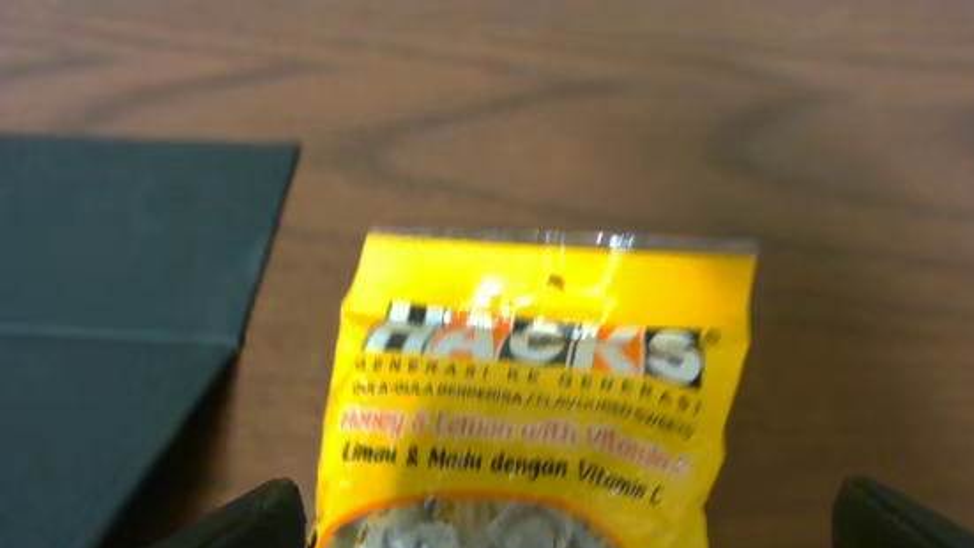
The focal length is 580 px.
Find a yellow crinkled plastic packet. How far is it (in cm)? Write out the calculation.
Pixel: (540, 354)
Opposite edges: (324, 424), (722, 453)
Apparent size = sqrt((722 - 324)^2 + (453 - 424)^2) = 399 px
Real size: about 9.9 cm
Depth = focal length * real size / apparent size = 580 * 9.9 / 399 = 14.4 cm
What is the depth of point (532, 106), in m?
0.213
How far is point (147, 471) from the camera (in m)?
0.144
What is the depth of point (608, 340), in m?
0.149
